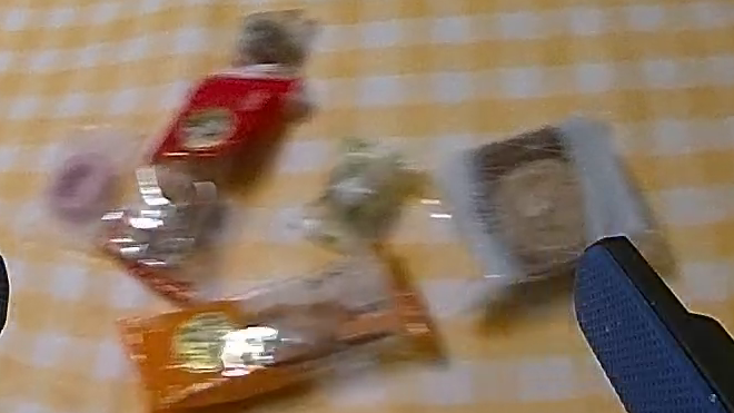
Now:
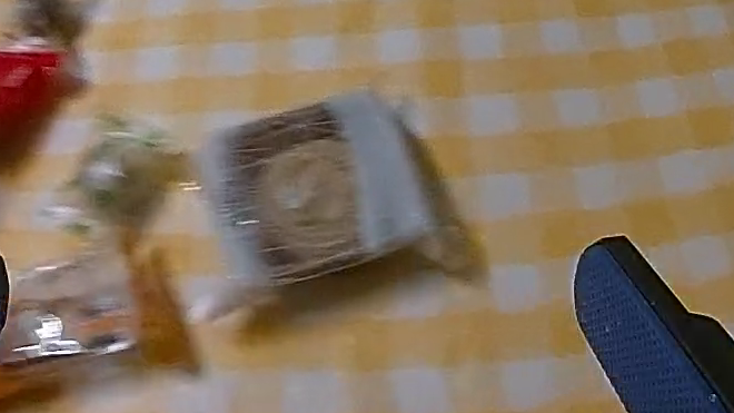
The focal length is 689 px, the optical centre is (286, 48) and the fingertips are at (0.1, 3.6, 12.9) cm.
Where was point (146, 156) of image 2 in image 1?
[390, 174]
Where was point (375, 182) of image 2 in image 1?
[598, 194]
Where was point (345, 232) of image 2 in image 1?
[577, 236]
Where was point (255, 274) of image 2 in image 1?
[510, 274]
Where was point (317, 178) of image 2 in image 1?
[551, 191]
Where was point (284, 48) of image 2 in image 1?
[495, 78]
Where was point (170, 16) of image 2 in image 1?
[387, 47]
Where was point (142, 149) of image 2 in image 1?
[388, 168]
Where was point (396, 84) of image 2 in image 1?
[598, 110]
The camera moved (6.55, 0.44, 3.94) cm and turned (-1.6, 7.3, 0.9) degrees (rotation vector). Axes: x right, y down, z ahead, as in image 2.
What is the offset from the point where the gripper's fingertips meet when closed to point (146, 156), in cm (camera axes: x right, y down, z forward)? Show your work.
Match in image 1: (390, 174)
Lens distortion: small
With the camera's turn undone = (390, 174) rotated by (1.6, -7.3, -0.9) degrees = (303, 152)
Shift in x = 303 - 146 = 157 px
Pixels from centre = 303 - 286 = 17 px
Depth = (focal length · move right - pixels from centre · move ahead) / shift = (689 · 6.55 - 17 · 3.94) / 157 = (4512.95 - 66.98) / 157 = 4445.97 / 157 = 28.3 cm
Right of the camera ≈ -5.9 cm
Down from the camera ≈ 4.5 cm
Offset = (right, down, depth) - fingertips = (-5.9, 4.5, 28.3) - (0.1, 3.6, 12.9) = (-6.0, 0.9, 15.4) cm
Between the fingers? no
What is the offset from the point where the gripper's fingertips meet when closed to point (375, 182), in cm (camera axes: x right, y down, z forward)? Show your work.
Match in image 1: (598, 194)
Lens distortion: too large to triangulate
Estimated depth ≈ 23.9 cm
Right of the camera = (x - centre x) · depth / focal length = (375 - 286) · 23.9 / 689 = 3.1 cm
Down from the camera = (y - centre y) · depth / focal length = (182 - 48) · 23.9 / 689 = 4.6 cm
Offset = (right, down, depth) - fingertips = (3.1, 4.6, 23.9) - (0.1, 3.6, 12.9) = (3.0, 1.0, 11.0) cm
Between the fingers? no
